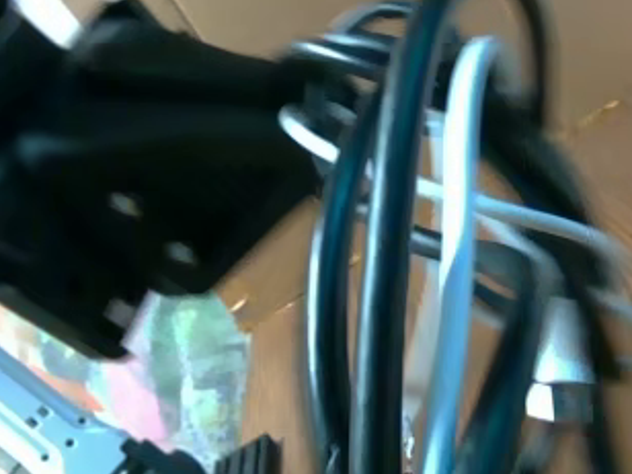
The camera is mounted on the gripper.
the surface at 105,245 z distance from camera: 18.7 centimeters
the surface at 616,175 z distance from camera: 78.7 centimeters
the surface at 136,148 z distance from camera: 16.3 centimeters
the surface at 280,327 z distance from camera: 101.7 centimeters
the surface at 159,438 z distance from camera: 116.5 centimeters
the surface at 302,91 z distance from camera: 16.1 centimeters
